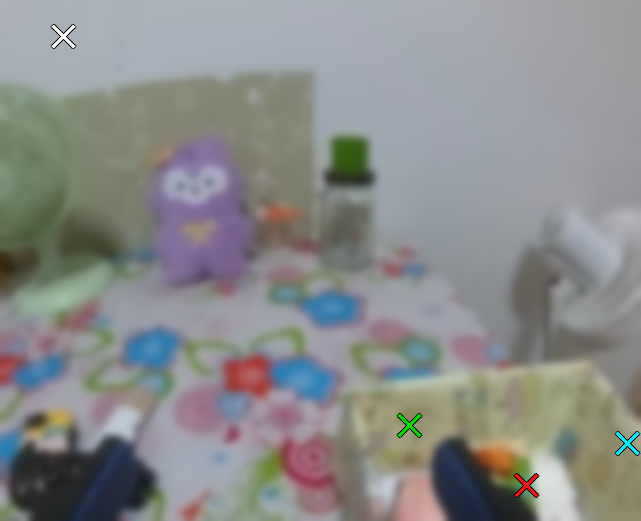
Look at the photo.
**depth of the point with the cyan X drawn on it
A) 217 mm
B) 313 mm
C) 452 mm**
A) 217 mm

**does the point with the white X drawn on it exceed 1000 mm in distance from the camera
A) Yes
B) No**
B) No

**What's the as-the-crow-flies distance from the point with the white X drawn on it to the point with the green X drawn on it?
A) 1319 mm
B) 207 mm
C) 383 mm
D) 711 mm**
D) 711 mm

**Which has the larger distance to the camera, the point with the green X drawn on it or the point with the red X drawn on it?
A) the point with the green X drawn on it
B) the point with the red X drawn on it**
A) the point with the green X drawn on it

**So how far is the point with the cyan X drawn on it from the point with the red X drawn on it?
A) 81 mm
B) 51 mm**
A) 81 mm

